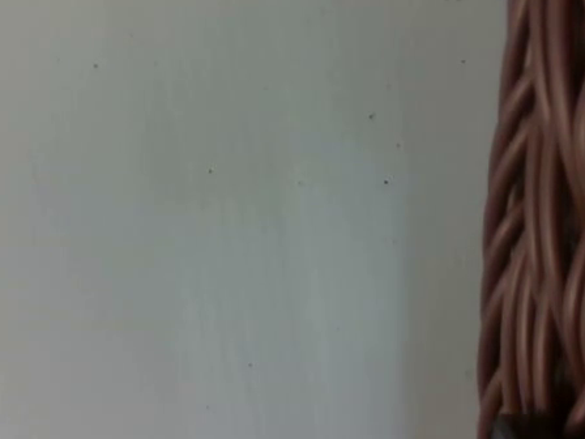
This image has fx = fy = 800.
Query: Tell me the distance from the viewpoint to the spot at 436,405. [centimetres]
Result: Estimated at 26.7 centimetres.
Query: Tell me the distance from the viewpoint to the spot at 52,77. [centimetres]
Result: Estimated at 20.7 centimetres.
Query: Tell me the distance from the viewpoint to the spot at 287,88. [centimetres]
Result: Estimated at 23.2 centimetres.
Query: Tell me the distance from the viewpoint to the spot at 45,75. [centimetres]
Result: Estimated at 20.7 centimetres.
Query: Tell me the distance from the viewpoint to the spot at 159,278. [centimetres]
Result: Estimated at 22.4 centimetres.
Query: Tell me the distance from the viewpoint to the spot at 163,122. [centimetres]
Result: Estimated at 22.0 centimetres.
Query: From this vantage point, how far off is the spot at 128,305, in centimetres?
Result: 22.1 centimetres or so.
